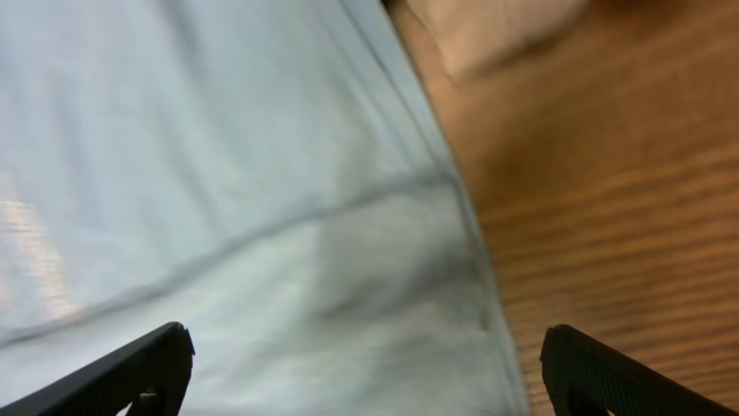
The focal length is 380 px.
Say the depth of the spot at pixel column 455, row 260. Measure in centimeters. approx. 16.7 cm
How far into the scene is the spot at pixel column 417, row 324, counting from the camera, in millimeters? approx. 177 mm
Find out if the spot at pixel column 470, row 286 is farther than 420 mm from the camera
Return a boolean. false
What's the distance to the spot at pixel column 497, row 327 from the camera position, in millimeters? approx. 168 mm
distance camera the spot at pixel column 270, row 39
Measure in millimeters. approx. 167 mm
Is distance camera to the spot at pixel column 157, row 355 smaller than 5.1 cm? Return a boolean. false
